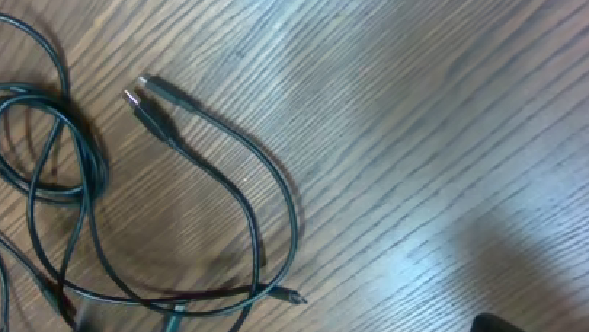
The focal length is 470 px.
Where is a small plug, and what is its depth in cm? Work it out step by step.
Position in the image: (147, 112)
Edge pixels: (126, 90), (176, 141)
Apparent size = sqrt((176 - 126)^2 + (141 - 90)^2) = 71 px
True size ≈ 4.7 cm
Distance = focal length * true size / apparent size = 470 * 4.7 / 71 = 31.1 cm
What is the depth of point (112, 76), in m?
0.313
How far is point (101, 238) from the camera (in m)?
0.359
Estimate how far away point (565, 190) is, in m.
0.270
